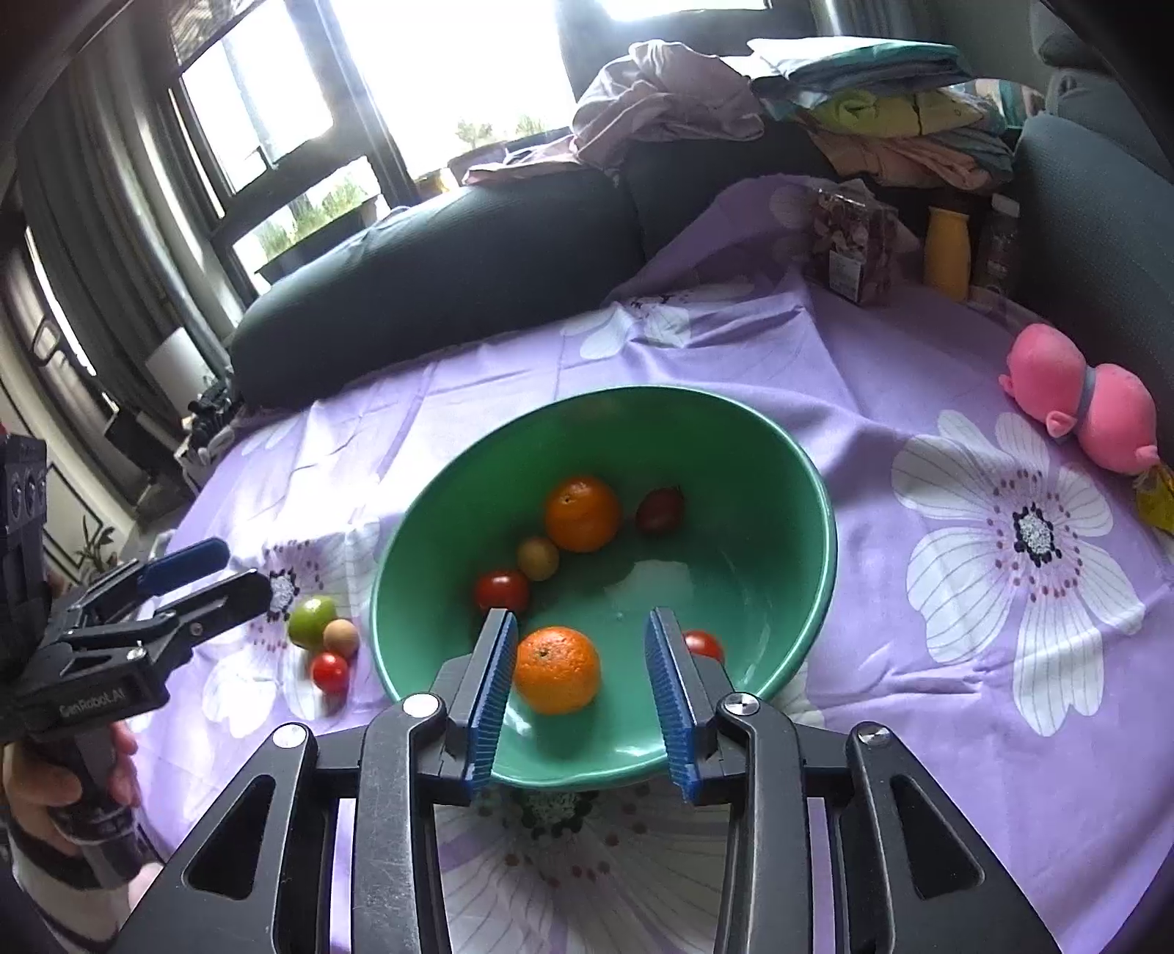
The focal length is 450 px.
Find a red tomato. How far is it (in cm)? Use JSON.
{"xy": [503, 588], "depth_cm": 23.8}
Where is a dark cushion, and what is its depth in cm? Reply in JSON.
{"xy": [475, 263], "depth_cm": 51.8}
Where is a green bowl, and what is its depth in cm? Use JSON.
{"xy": [748, 571], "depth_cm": 21.7}
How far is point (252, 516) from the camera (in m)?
0.42
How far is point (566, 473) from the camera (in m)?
0.27
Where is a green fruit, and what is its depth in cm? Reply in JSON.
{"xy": [315, 614], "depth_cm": 26.8}
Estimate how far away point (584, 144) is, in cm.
44.7
